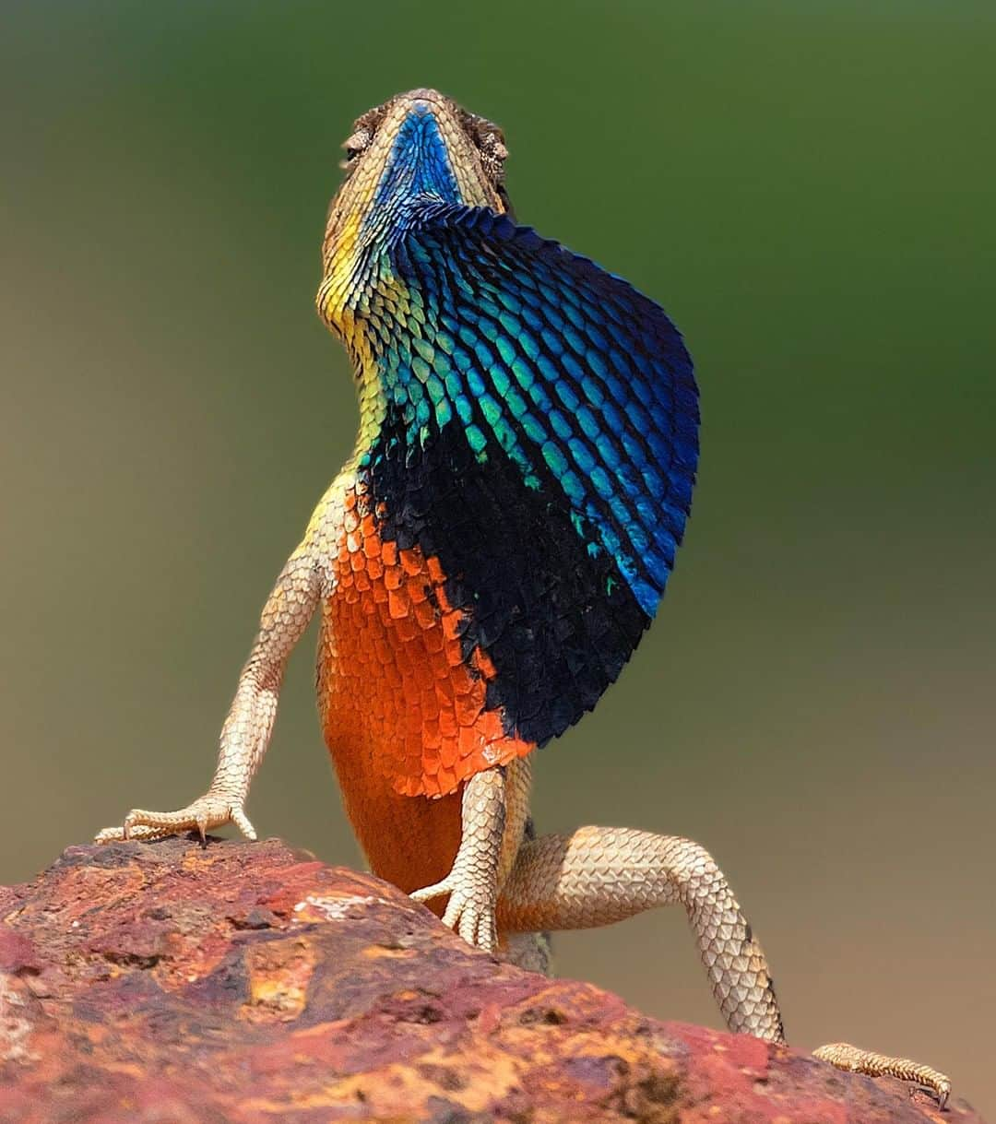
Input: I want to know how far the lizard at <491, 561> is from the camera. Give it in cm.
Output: 15.1 cm
